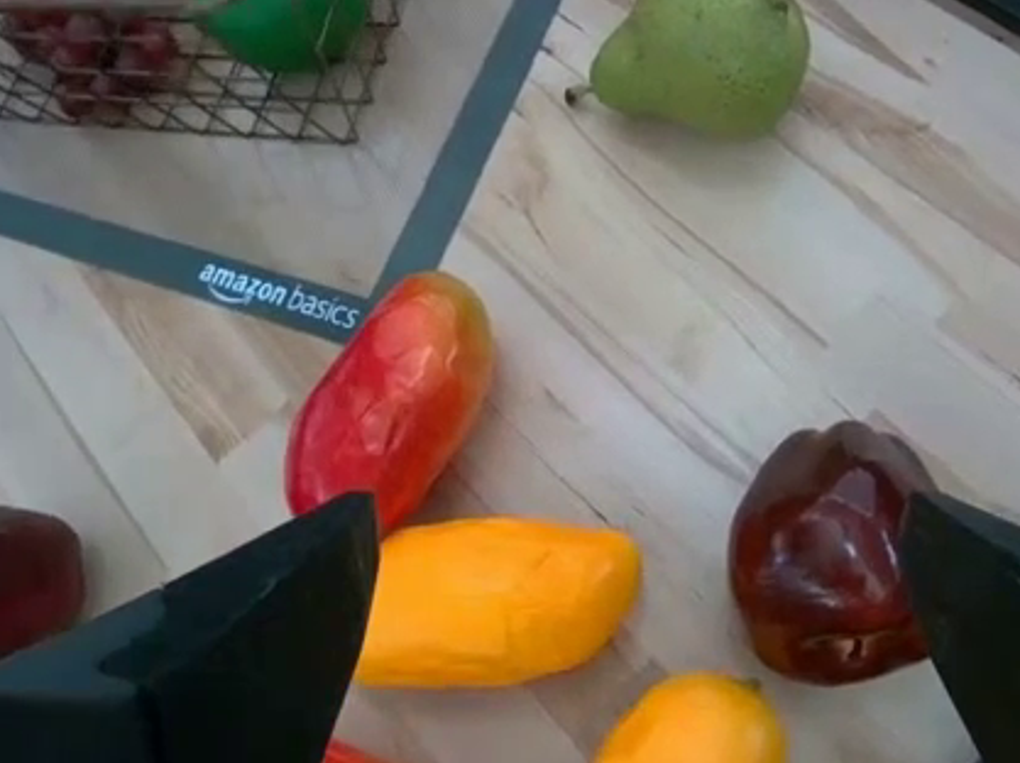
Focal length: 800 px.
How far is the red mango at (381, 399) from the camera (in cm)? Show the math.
Physical size: about 5.8 cm
Opposite edges: (331, 365), (456, 451)
Apparent size = sqrt((456 - 331)^2 + (451 - 365)^2) = 152 px
Distance from the camera = focal length * physical size / apparent size = 800 * 5.8 / 152 = 30.5 cm
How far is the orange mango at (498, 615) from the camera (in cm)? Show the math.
Physical size: about 5.6 cm
Opposite edges: (498, 517), (498, 683)
Apparent size = 683 - 517 = 166 px
Distance from the camera = focal length * physical size / apparent size = 800 * 5.6 / 166 = 27.0 cm
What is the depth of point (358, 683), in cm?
31.6
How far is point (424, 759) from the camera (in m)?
0.303
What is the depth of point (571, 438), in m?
0.336
